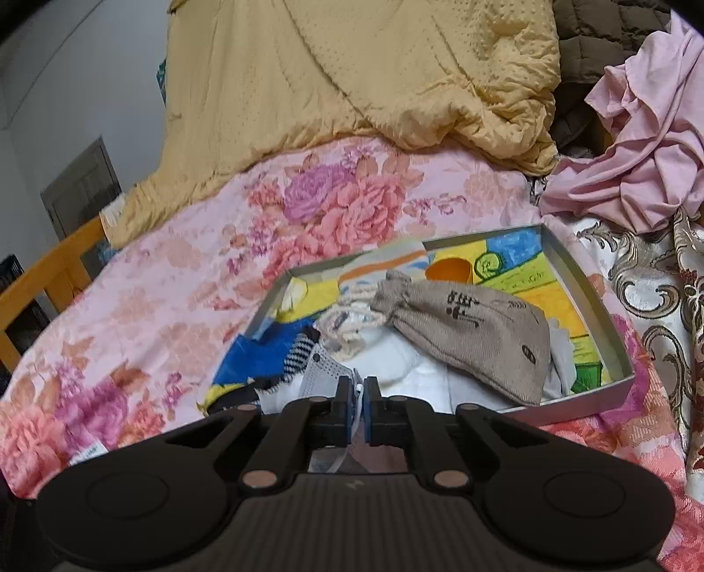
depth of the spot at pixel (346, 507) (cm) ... 4.9
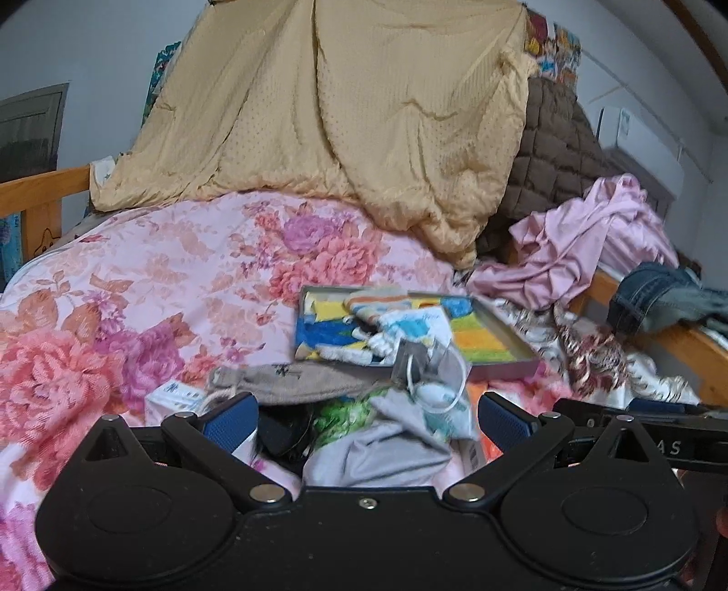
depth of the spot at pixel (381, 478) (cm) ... 21.8
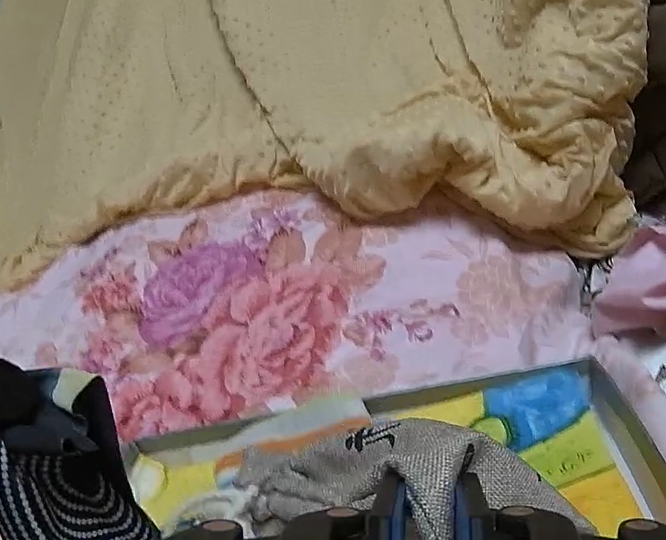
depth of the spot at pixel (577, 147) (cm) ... 48.3
